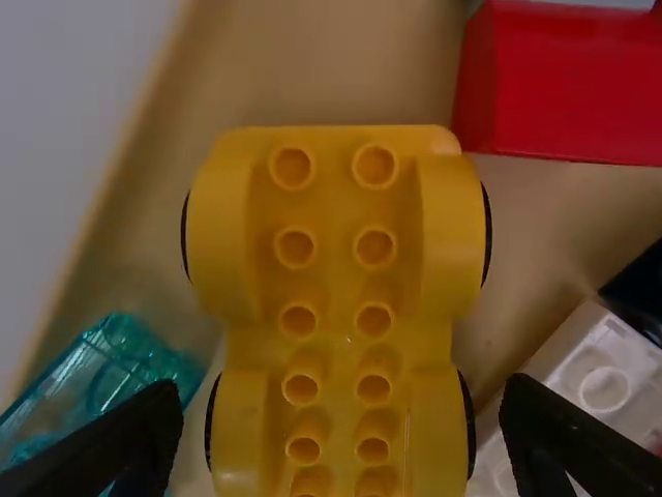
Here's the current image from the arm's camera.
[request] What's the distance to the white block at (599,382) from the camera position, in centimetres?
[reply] about 9.9 centimetres
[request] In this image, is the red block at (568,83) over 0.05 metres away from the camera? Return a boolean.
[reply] true
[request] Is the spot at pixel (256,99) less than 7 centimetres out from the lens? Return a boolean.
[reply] false
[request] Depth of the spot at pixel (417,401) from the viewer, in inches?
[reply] about 3.3 inches
